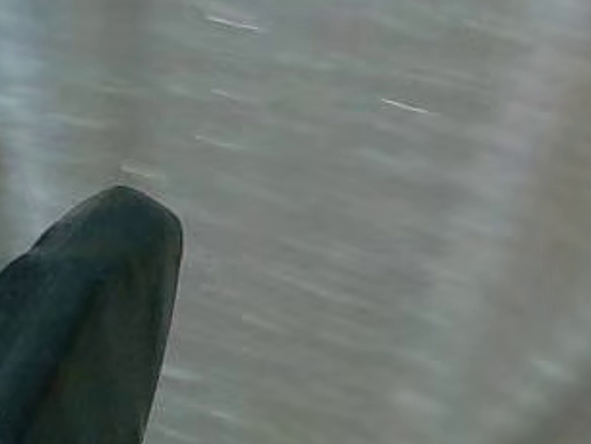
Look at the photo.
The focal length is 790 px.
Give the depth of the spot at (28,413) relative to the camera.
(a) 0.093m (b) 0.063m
b
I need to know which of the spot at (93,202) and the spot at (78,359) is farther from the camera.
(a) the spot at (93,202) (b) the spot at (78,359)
a
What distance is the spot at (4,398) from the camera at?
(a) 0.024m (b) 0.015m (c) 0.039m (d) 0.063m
d
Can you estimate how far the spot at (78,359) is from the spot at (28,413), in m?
0.007m.
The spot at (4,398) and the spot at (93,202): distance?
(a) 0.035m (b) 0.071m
a
